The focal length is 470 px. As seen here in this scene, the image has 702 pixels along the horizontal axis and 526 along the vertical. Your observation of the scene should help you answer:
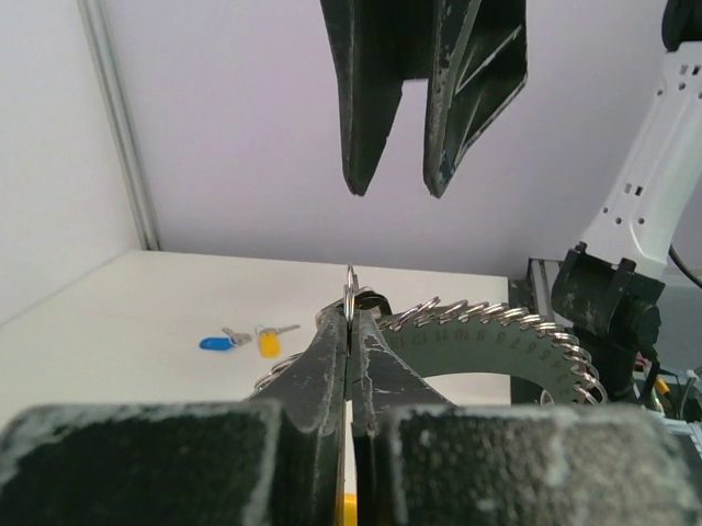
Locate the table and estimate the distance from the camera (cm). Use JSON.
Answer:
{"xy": [86, 372], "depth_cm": 57.5}

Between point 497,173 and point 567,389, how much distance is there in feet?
2.026

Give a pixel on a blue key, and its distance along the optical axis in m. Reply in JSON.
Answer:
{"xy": [214, 343], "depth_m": 0.611}

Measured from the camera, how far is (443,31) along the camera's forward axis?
157 millimetres

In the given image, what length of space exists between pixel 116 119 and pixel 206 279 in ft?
1.124

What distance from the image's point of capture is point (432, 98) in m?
0.161

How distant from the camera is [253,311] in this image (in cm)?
68.6

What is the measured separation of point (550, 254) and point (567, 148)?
0.172m

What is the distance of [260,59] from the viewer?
760 mm

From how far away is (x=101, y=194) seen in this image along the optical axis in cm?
84.3

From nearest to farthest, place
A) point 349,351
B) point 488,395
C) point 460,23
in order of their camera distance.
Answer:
1. point 349,351
2. point 460,23
3. point 488,395

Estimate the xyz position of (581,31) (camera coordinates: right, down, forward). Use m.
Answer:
(0.311, -0.312, 0.629)

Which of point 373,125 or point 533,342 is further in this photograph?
point 373,125

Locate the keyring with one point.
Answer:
(486, 350)

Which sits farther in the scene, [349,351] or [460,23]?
[460,23]

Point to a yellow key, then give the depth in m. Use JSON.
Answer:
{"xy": [269, 344], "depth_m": 0.598}

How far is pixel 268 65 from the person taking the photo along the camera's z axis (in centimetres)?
76.1

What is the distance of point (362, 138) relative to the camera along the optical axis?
0.587 feet

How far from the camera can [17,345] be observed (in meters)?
0.633

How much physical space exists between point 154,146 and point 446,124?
83.6 centimetres

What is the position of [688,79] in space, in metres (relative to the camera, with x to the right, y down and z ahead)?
(0.267, -0.146, 0.368)
